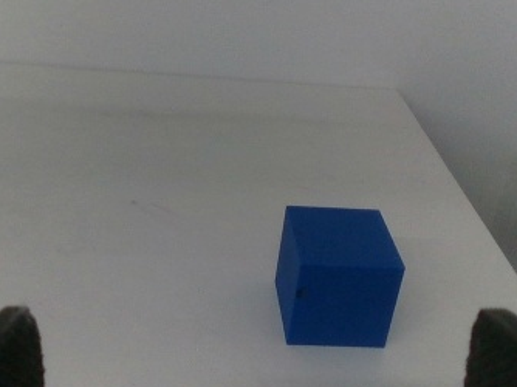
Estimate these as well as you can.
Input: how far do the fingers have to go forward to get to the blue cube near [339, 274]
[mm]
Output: about 187 mm
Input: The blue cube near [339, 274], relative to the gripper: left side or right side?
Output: right
